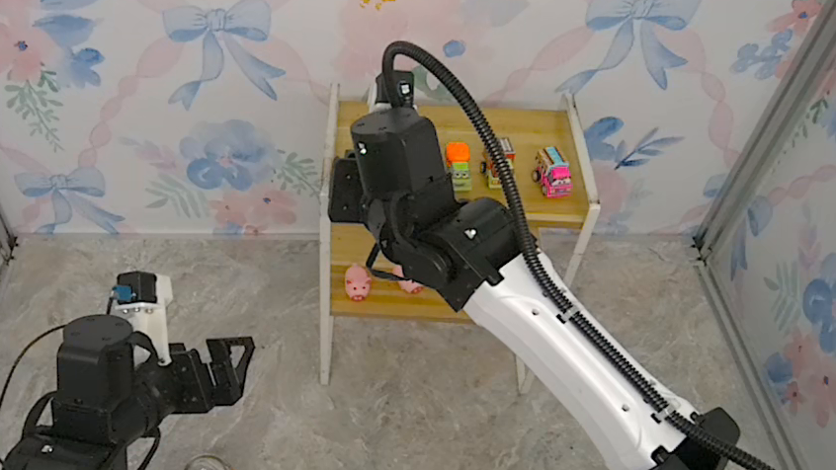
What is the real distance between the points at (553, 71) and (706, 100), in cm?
23.4
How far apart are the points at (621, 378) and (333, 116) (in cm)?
47.6
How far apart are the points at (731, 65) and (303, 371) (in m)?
0.738
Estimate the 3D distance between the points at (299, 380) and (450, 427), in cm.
22.0
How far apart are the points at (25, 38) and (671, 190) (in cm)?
100.6
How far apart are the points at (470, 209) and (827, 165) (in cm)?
70.6
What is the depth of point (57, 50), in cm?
100.3
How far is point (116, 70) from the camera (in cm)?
103.5
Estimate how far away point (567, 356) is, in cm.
54.3
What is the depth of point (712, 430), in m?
0.531
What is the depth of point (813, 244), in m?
1.021
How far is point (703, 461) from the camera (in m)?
0.568
